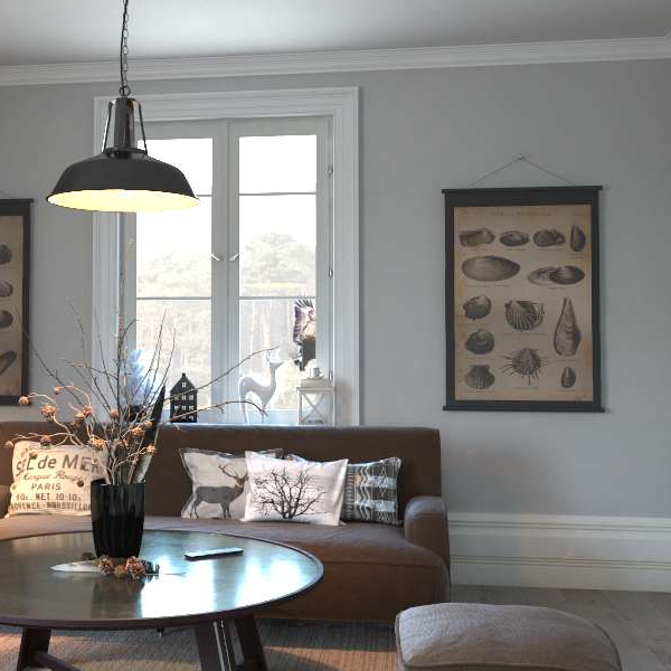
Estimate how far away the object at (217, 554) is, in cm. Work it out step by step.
Edges: (184, 557), (243, 549)
Actual size ≈ 20.1 cm
Apparent size = sqrt((243 - 184)^2 + (557 - 549)^2) = 60 px
Focal length ≈ 990 px
Distance from the camera = focal length * actual size / apparent size = 990 * 20.1 / 60 = 331.6 cm
